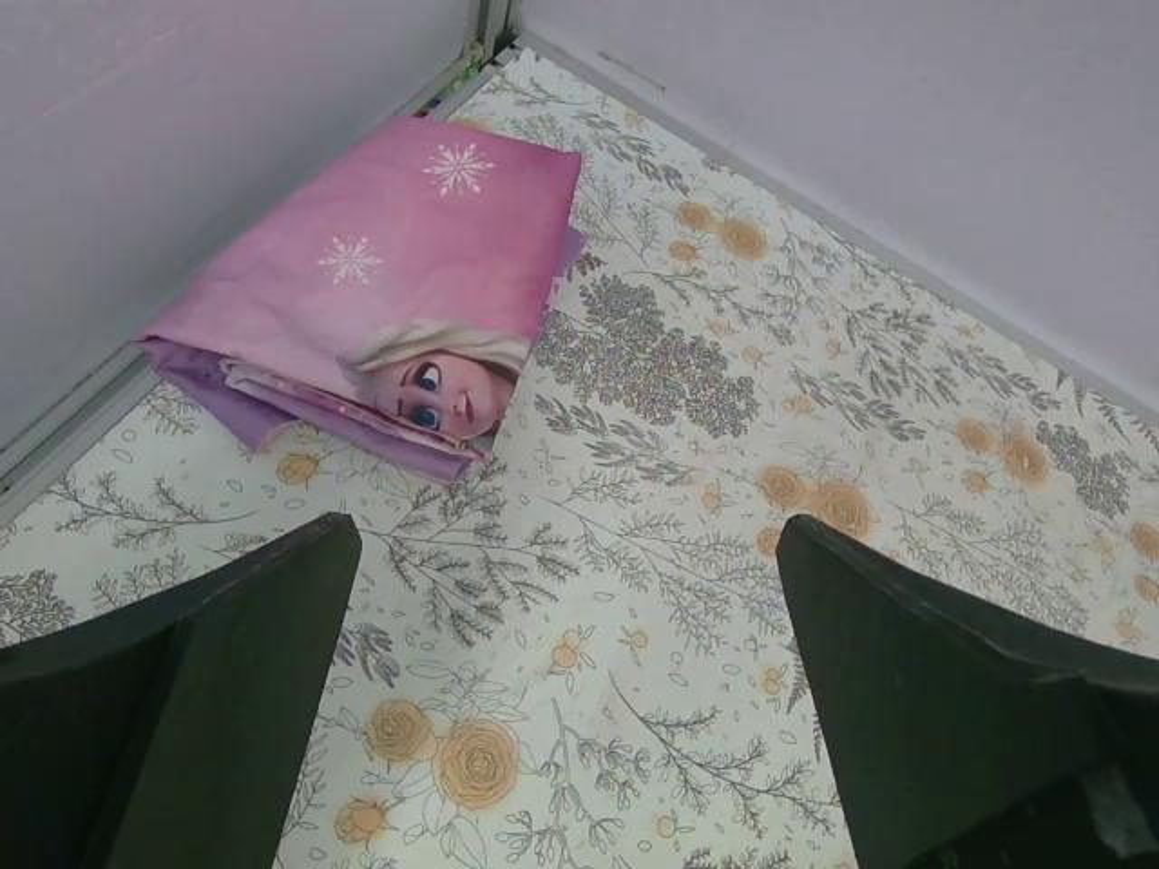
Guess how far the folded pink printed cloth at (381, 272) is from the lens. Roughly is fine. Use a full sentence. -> In this image, the depth of the folded pink printed cloth at (381, 272) is roughly 395 mm.
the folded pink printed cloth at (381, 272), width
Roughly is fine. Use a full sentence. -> To fit around the folded pink printed cloth at (381, 272), the fingers should spread 170 mm.
